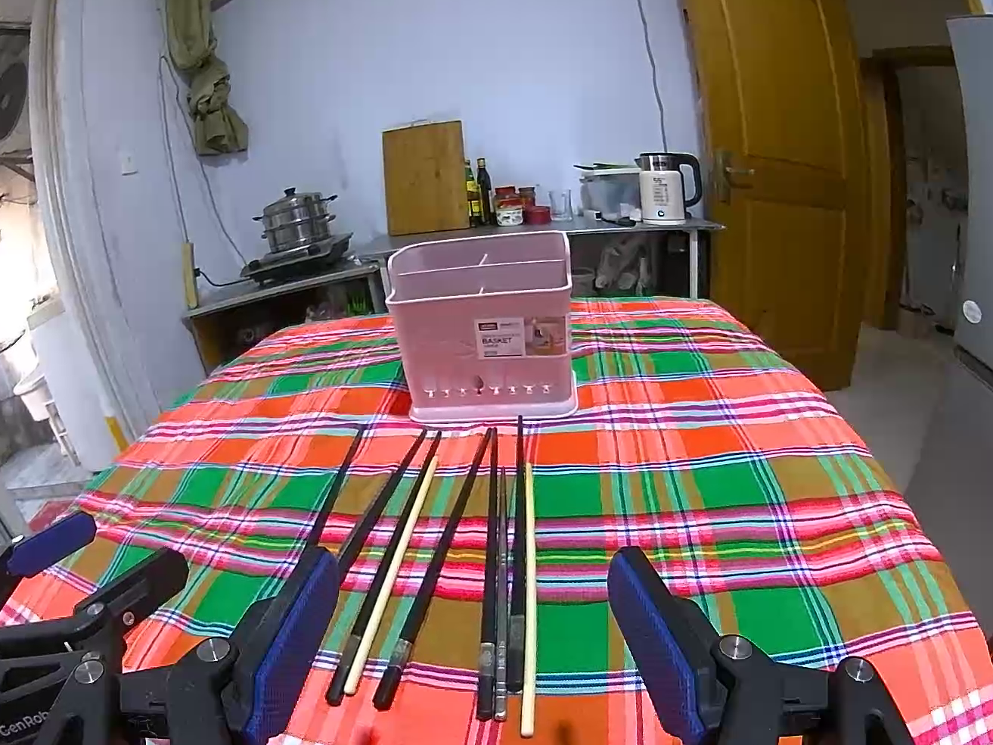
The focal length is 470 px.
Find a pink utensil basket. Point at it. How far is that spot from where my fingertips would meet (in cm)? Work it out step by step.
Where the fingertips would meet: pixel (472, 564), depth ≈ 12.9 cm
Pink utensil basket: pixel (479, 311), depth ≈ 34.9 cm
Forward = object depth - fingertip depth = 34.9 - 12.9 = 22.0 cm
Right of the fingertips ≈ 0.7 cm
Down from the fingertips ≈ -13.2 cm
Straight-line distance = sqrt(forward^2 + right^2 + down^2) = sqrt(22.0^2 + 0.7^2 + (-13.2)^2) = 25.7 cm
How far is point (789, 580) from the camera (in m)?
0.201
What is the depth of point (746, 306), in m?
1.474
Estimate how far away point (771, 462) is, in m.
0.277
